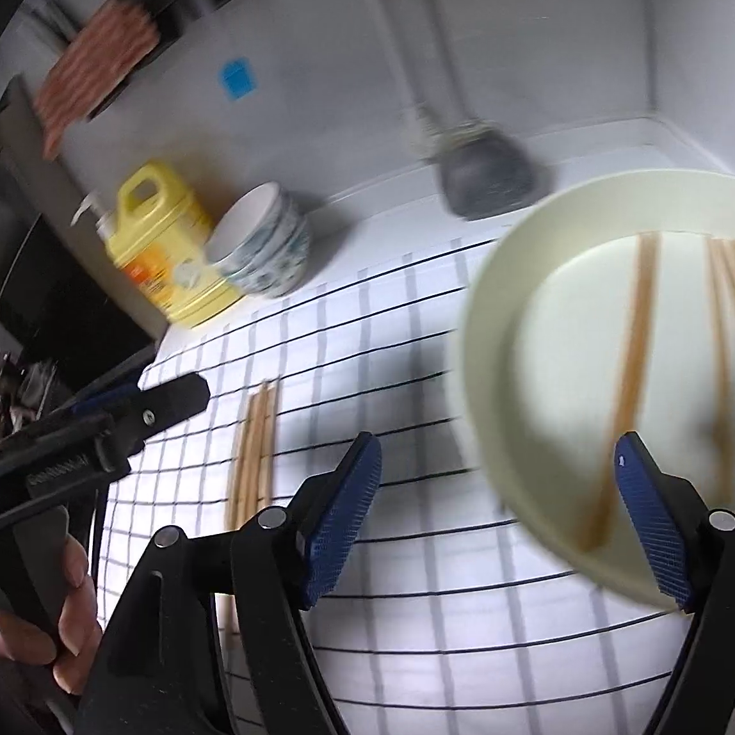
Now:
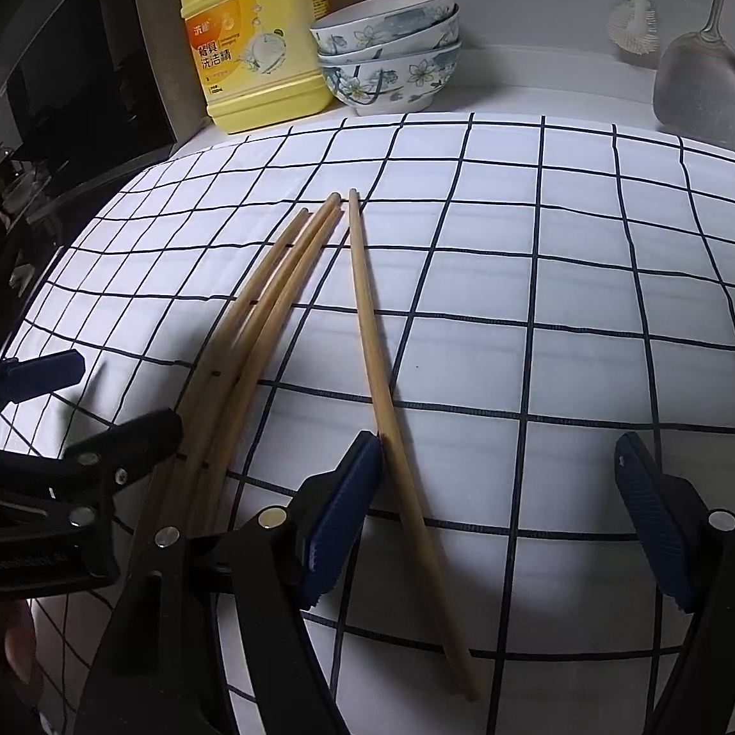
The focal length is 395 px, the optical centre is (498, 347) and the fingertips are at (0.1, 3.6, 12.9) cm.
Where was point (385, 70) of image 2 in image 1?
[263, 275]
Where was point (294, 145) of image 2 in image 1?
[232, 342]
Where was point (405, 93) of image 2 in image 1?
[282, 280]
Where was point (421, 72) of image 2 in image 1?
[284, 264]
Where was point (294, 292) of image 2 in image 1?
[261, 448]
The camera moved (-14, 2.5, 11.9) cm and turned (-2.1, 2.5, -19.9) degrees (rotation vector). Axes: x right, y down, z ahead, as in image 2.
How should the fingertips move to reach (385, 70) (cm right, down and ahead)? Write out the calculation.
Same point in image 1: (263, 275)
Lens distortion: too large to triangulate
Depth by eye: about 22.0 cm
Right of the camera: about -8.0 cm
Down from the camera: about -19.5 cm
From the fingertips = (right, down, depth) - fingertips = (-8.0, -19.5, 22.0) - (0.1, 3.6, 12.9) = (-8.1, -23.1, 9.1) cm
Between the fingers? no
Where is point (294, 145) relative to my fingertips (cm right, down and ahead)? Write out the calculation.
Same point in image 1: (232, 342)
Lens distortion: too large to triangulate
Depth by eye: about 23.1 cm
Right of the camera: about -14.8 cm
Down from the camera: about -14.6 cm
From the fingertips = (right, down, depth) - fingertips = (-14.8, -14.6, 23.1) - (0.1, 3.6, 12.9) = (-14.9, -18.2, 10.2) cm
Between the fingers? no
